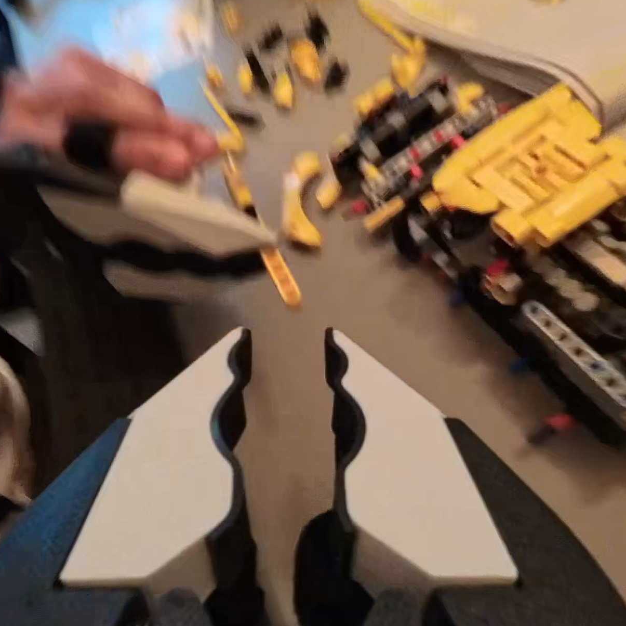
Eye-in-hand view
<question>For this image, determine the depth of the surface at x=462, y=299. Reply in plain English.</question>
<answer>The surface at x=462, y=299 sits 0.237 meters from the camera.</answer>
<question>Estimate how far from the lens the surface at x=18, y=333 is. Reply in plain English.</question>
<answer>The distance from the camera to the surface at x=18, y=333 is 0.412 meters.</answer>
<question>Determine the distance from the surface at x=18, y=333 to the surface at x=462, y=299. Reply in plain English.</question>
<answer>The distance from the surface at x=18, y=333 to the surface at x=462, y=299 is 0.419 meters.</answer>
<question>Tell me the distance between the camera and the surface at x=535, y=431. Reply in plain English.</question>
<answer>The estimated depth of the surface at x=535, y=431 from the camera is 0.188 meters.</answer>
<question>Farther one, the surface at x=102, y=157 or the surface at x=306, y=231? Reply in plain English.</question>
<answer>Looking at the surface at x=102, y=157 and the surface at x=306, y=231, the one further back is the surface at x=306, y=231.</answer>
